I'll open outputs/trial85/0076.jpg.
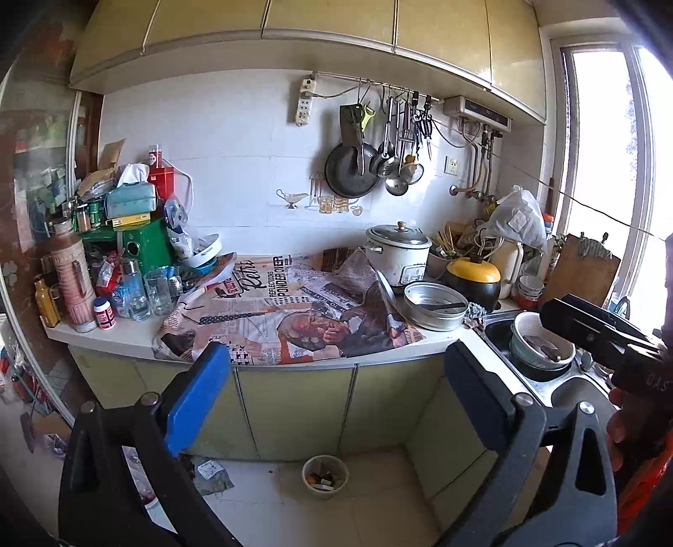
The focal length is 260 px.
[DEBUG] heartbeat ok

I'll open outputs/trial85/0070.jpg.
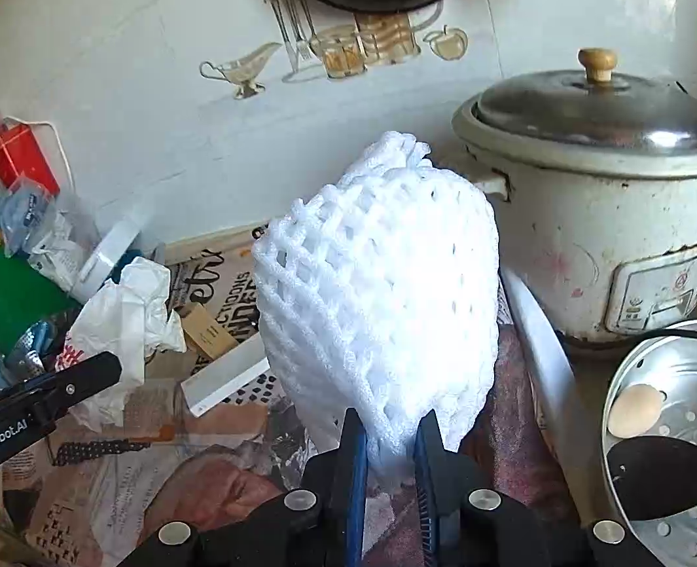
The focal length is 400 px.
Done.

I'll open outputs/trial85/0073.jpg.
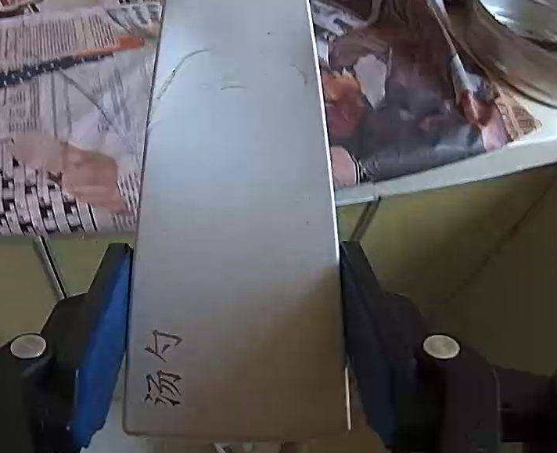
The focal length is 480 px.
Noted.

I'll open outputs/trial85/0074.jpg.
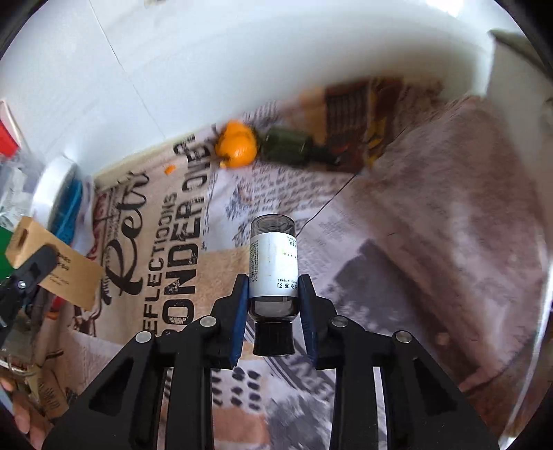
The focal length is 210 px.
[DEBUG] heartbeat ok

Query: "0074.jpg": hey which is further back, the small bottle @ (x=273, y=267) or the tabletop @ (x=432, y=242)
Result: The tabletop.
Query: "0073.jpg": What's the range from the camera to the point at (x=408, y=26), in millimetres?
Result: 521 millimeters.
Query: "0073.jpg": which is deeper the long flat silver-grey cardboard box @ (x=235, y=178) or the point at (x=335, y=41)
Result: The point at (x=335, y=41).
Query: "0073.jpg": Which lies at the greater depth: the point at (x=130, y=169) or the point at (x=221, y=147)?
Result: The point at (x=130, y=169).
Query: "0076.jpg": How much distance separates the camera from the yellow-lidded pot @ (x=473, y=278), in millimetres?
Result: 829 millimeters.
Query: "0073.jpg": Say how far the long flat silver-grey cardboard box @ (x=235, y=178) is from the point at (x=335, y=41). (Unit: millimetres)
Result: 440 millimeters.
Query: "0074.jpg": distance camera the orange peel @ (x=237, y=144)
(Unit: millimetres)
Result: 239 millimeters.
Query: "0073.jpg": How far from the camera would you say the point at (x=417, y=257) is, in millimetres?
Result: 663 millimeters.
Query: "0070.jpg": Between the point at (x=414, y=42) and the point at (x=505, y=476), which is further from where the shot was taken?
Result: The point at (x=414, y=42).
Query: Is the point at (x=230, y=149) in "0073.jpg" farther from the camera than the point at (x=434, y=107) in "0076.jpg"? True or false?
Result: False.
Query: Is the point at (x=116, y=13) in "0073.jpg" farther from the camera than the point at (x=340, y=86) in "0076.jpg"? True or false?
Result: False.
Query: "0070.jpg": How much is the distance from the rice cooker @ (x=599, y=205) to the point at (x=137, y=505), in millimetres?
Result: 478 millimeters.
